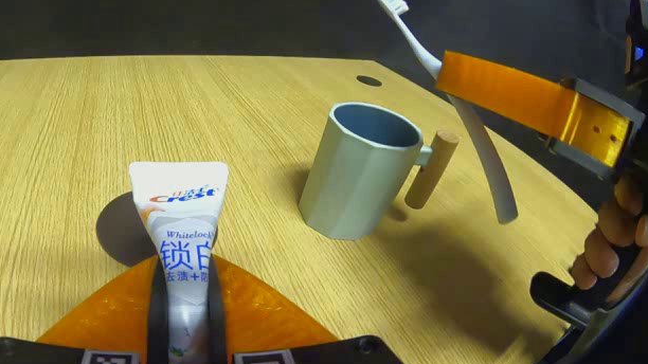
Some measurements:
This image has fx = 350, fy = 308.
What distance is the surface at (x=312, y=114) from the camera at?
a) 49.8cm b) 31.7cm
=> a
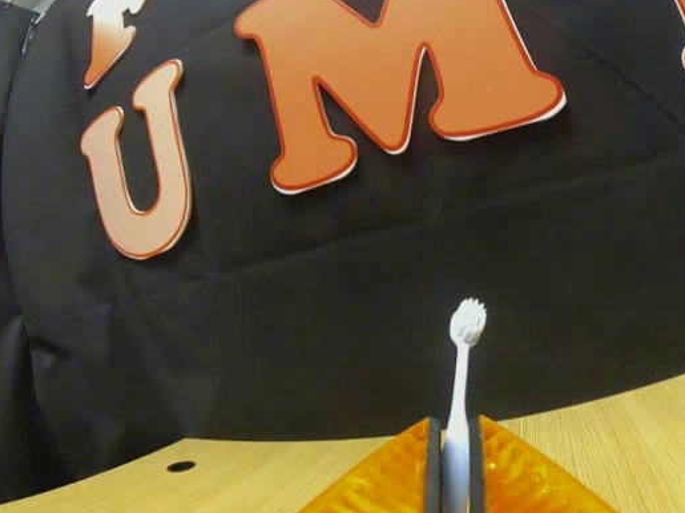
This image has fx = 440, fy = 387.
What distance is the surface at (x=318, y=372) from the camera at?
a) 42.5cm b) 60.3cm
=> b
